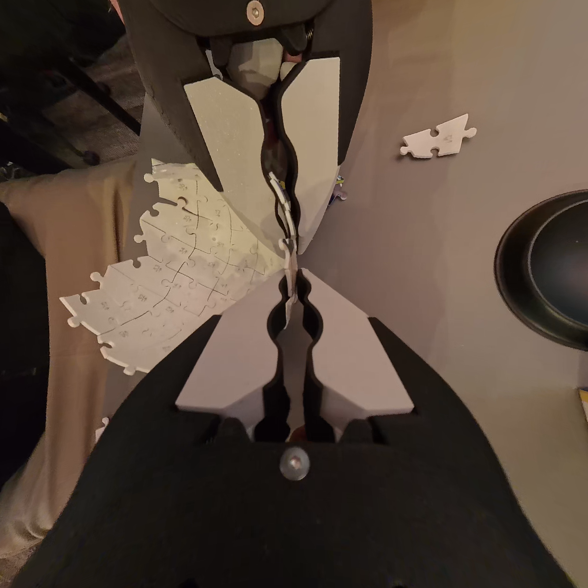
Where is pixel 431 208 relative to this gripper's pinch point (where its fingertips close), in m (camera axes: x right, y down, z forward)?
(0.092, -0.043, 0.014)

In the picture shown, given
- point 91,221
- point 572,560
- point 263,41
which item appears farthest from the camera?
point 91,221

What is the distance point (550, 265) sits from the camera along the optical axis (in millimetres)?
134

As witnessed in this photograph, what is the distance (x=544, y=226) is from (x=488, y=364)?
0.083 m

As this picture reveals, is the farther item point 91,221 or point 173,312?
point 91,221

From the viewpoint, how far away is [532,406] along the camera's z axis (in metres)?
0.138

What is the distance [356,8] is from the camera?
0.093 m

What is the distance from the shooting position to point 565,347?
0.450 feet

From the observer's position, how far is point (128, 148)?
1.242 meters

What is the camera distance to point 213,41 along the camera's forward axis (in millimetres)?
90

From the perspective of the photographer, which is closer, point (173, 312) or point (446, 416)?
point (446, 416)

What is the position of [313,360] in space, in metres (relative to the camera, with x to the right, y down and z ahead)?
(0.006, 0.021, 0.077)

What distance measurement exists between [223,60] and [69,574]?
0.466 ft

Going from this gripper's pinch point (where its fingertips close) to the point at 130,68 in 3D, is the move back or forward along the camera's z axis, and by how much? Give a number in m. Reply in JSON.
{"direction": "forward", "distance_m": 1.168}

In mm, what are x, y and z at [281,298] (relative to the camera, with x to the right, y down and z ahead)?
(-5, 2, 104)

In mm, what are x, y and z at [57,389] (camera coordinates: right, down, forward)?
(-243, 99, 254)

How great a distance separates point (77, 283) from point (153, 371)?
0.902 ft

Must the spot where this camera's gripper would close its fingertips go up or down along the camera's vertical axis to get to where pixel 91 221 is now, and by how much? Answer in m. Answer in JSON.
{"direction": "up", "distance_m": 0.066}

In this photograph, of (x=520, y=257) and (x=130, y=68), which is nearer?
(x=520, y=257)

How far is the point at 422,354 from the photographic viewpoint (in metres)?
0.157

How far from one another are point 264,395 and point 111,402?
0.231 m

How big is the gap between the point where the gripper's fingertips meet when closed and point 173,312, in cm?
9.1

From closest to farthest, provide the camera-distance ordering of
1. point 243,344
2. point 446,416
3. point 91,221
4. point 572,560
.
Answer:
point 446,416, point 243,344, point 572,560, point 91,221

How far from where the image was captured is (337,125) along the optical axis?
114mm

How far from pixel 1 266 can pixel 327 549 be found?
37.6 cm

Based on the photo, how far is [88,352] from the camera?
26.2 centimetres

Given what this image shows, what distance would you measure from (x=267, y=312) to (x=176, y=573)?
2.73 inches
